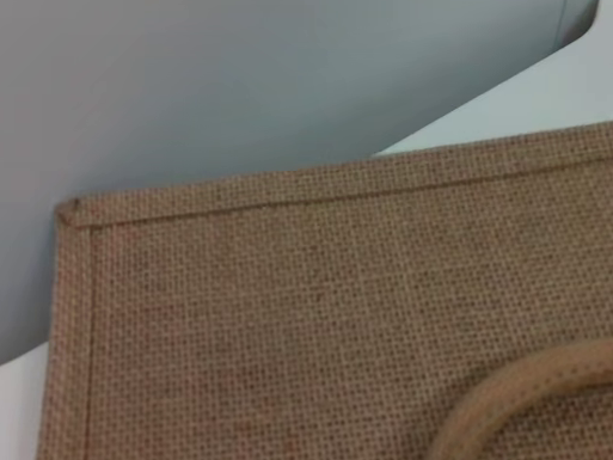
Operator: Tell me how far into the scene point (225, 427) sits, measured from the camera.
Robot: 20.1 centimetres
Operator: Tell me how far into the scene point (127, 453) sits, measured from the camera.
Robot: 19.8 centimetres
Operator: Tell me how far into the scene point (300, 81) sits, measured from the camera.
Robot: 26.4 centimetres
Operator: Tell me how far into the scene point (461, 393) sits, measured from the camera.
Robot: 20.5 centimetres
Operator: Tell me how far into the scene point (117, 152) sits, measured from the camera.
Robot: 24.2 centimetres
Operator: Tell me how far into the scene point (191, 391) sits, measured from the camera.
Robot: 20.8 centimetres
